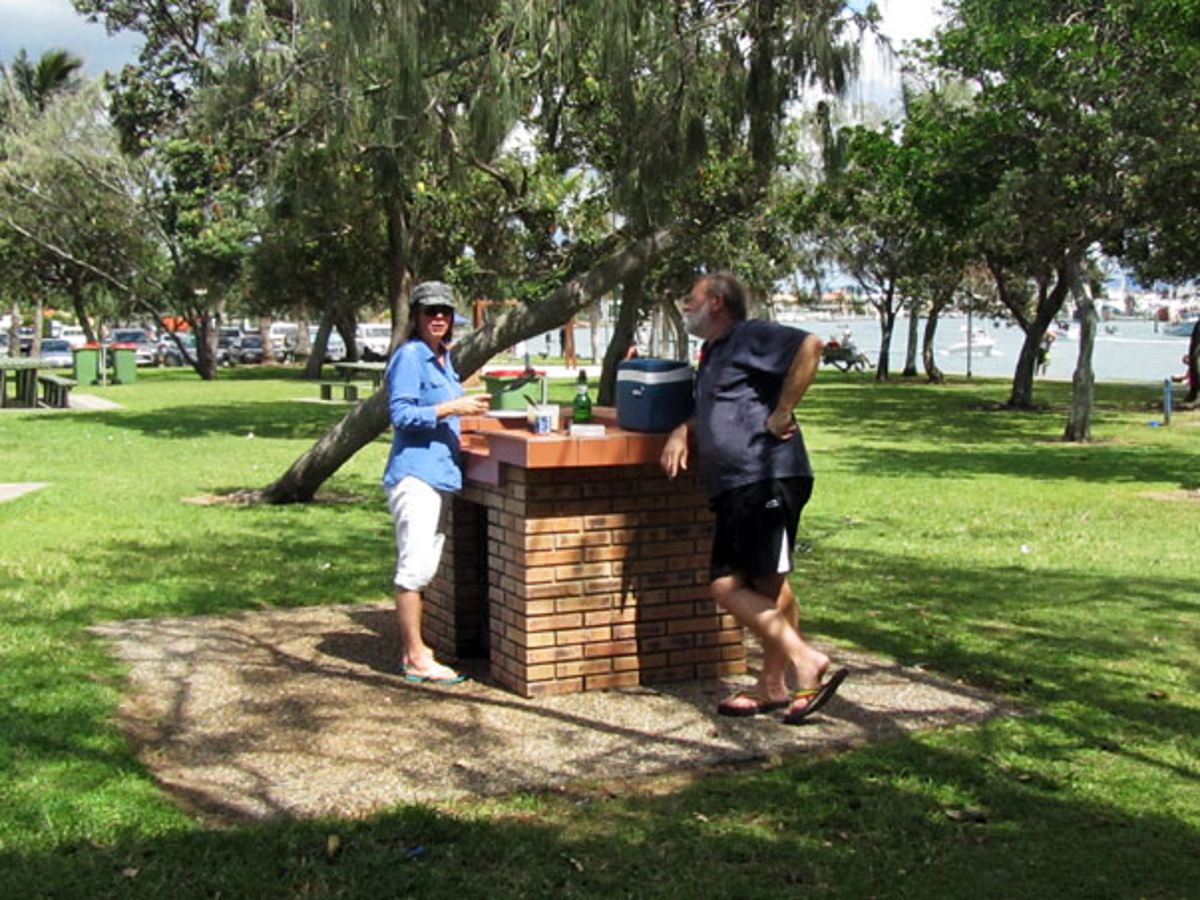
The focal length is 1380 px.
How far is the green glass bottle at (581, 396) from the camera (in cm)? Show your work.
Edge pixels: (582, 369), (582, 424)
True span ≈ 24.0 cm
Span in the image = 424 − 369 = 55 px
Depth = focal length × true span ÷ span in the image = 1380 × 24.0 ÷ 55 = 602.2 cm
